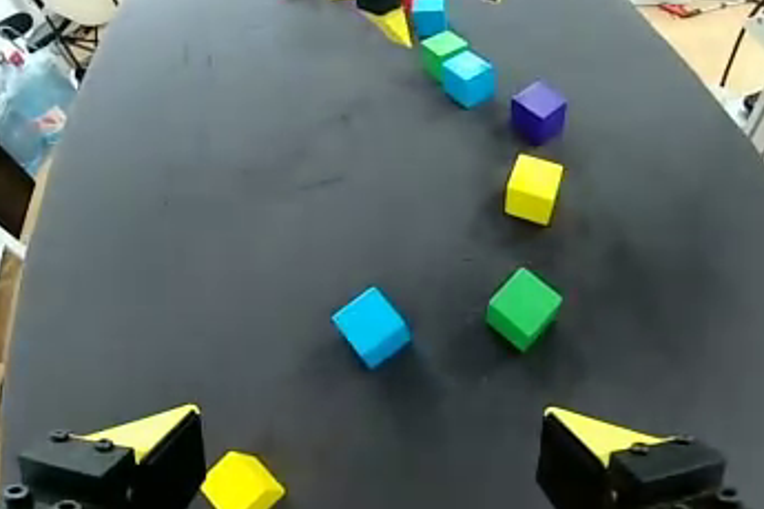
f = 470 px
| the blue cube @ (364,321) - width (centimetres) | 3.2 |
| camera proximity the purple cube @ (537,111) vs the green cube @ (521,306) | green cube |
